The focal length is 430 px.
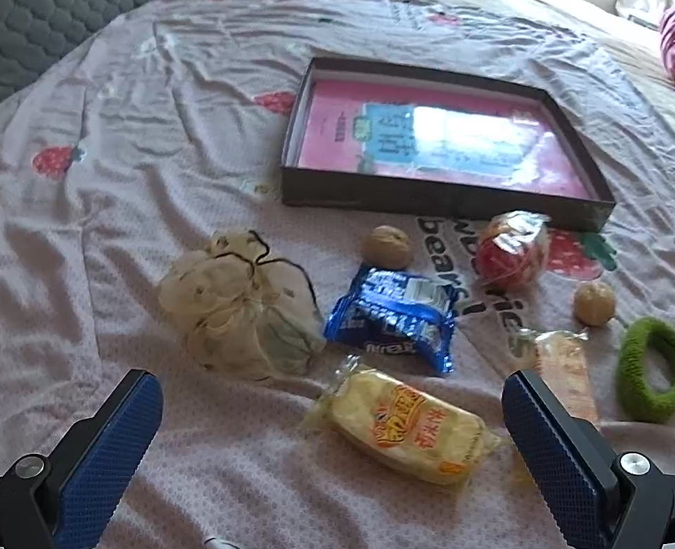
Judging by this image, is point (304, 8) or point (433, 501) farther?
point (304, 8)

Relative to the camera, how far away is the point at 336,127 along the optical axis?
1.397 feet

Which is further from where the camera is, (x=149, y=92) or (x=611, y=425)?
(x=149, y=92)

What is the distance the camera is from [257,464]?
0.207 m

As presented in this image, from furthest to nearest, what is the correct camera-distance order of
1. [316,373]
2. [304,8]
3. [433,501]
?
[304,8], [316,373], [433,501]

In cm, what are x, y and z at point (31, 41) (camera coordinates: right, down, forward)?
(-52.0, -38.6, 51.7)

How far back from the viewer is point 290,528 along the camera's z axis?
0.602 feet

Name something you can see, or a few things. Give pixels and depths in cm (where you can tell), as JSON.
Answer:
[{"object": "blue foil biscuit packet", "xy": [392, 318], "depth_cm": 25.3}, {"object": "yellow wrapped cake", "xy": [406, 430], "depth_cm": 20.5}, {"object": "cream mesh drawstring pouch", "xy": [239, 311]}]

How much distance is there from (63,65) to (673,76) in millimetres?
1275

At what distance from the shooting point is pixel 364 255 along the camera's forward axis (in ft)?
1.036

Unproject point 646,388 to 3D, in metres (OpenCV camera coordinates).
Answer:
(0.199, 0.076, 0.221)

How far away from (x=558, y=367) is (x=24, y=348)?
33.3 centimetres

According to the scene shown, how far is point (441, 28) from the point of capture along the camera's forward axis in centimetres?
67.9

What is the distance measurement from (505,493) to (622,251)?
10.48 inches

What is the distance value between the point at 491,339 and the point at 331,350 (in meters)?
0.106

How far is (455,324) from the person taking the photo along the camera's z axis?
284 millimetres

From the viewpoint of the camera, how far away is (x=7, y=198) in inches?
12.19

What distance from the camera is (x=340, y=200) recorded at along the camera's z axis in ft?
1.155
